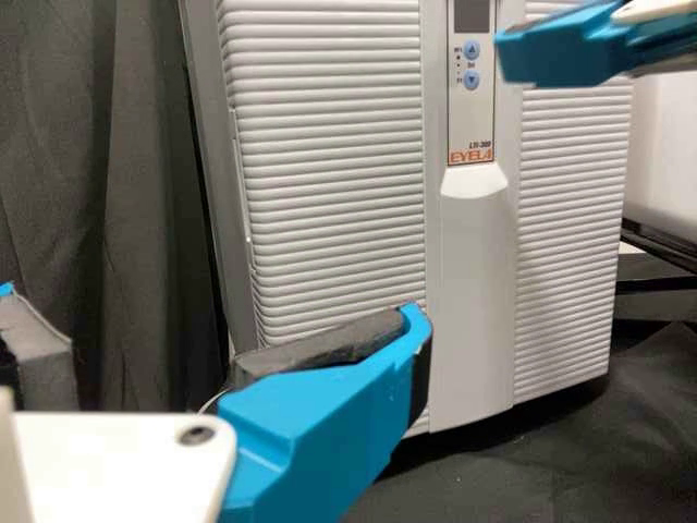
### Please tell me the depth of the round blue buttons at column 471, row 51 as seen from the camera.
Approx. 33.1 cm

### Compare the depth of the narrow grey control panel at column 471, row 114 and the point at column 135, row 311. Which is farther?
The point at column 135, row 311

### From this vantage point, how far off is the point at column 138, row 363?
Approx. 78.5 cm

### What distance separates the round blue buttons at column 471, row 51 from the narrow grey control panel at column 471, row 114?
Approx. 4.1 cm

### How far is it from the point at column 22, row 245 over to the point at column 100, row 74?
Approx. 27.9 cm

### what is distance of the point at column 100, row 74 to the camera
Approx. 74.5 cm

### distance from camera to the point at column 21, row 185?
Approx. 71.3 cm

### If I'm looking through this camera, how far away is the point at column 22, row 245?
Approx. 71.7 cm

